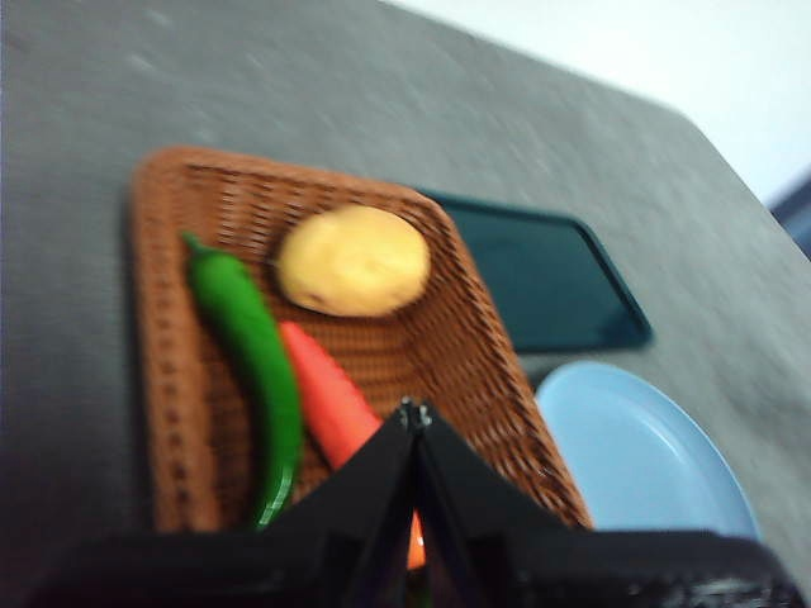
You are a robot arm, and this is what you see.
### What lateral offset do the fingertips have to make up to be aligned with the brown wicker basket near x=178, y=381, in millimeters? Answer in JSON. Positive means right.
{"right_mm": -94}

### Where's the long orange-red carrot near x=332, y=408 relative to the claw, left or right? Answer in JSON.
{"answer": "left"}

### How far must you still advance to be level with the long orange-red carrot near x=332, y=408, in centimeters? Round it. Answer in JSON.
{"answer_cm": 14}

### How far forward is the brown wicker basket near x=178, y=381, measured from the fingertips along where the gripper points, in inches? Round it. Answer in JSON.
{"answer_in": 4}

